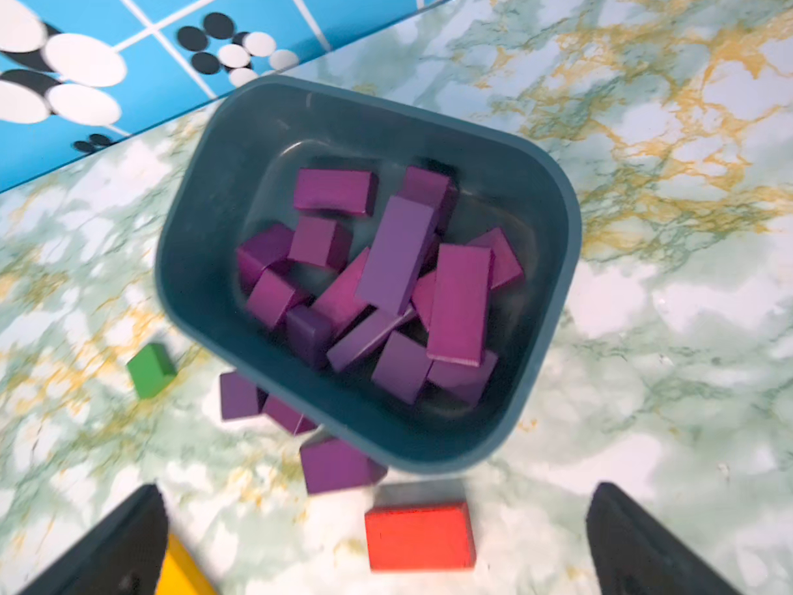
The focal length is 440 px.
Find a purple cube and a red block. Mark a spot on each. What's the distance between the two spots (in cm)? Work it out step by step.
Purple cube: at (403, 364), depth ≈ 24.9 cm
Red block: at (420, 538), depth ≈ 24.5 cm
Gap in the image plane ≈ 9.0 cm
Depth gap = 24.9 − 24.5 = 0.4 cm
Straight-line distance = √(gap in the image plane² + depth gap²) = √(9.0² + 0.4²) = 9.0 cm
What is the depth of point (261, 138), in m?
0.32
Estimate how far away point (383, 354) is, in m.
0.26
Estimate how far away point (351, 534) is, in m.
0.27
